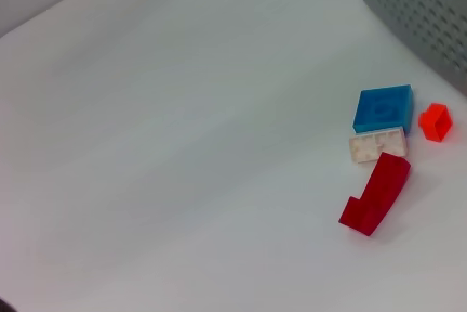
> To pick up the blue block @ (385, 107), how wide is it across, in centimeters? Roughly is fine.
Around 3 cm
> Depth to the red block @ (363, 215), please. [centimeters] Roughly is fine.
Around 35 cm
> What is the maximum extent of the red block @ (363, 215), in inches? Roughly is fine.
Around 2 in
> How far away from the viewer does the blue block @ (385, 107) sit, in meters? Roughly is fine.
Around 0.40 m
